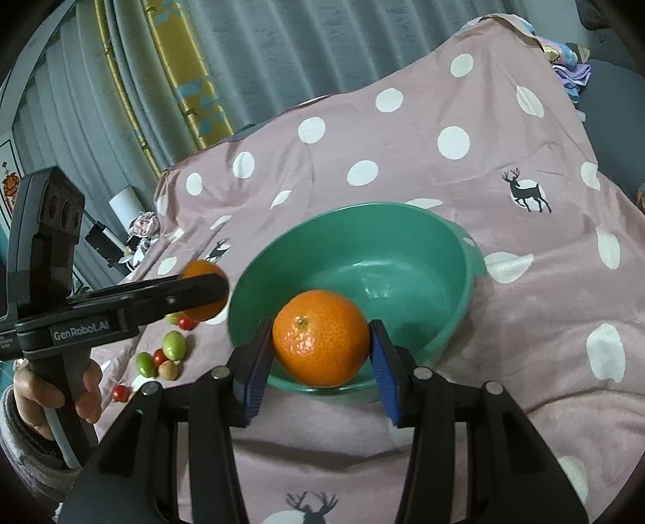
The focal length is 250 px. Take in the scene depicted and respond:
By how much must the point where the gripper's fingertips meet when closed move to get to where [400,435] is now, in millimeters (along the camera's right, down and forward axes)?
(55, 90, 15)

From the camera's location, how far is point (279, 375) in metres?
0.159

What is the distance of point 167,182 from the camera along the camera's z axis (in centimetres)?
64.4

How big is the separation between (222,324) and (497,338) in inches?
12.92

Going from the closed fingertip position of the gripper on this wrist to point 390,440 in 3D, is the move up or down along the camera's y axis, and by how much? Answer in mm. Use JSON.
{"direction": "down", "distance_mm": 94}

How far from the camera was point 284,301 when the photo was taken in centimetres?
27.2

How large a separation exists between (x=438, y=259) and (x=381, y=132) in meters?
0.379

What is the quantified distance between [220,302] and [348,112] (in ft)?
1.760

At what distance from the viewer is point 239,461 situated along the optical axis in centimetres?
12.8

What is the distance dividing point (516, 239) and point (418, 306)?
17.1 centimetres

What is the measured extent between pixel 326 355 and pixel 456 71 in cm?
57.8

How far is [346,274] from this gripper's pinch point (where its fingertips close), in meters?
0.167

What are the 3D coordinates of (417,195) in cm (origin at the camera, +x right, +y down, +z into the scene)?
(15.8, -11.6, 38.6)

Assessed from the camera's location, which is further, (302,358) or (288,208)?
(288,208)

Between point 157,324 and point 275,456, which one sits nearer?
point 275,456

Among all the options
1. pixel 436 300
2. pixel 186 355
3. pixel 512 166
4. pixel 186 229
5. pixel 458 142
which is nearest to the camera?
pixel 436 300

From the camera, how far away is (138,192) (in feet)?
3.540

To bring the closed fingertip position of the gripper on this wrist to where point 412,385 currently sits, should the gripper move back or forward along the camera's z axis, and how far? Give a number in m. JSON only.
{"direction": "back", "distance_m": 0.057}

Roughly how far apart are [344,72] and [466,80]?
61.5 cm

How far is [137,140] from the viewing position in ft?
3.066

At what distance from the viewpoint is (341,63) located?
28.84 inches

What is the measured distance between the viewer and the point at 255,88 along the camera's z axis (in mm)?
802

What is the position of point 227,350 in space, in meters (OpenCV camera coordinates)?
(-0.118, 0.105, 0.270)

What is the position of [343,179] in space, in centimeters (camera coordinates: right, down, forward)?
(4.1, -17.9, 50.2)

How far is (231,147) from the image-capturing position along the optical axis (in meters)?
0.580

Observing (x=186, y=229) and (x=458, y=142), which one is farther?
(x=186, y=229)

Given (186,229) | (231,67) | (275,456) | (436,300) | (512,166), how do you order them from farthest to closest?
1. (231,67)
2. (186,229)
3. (512,166)
4. (436,300)
5. (275,456)
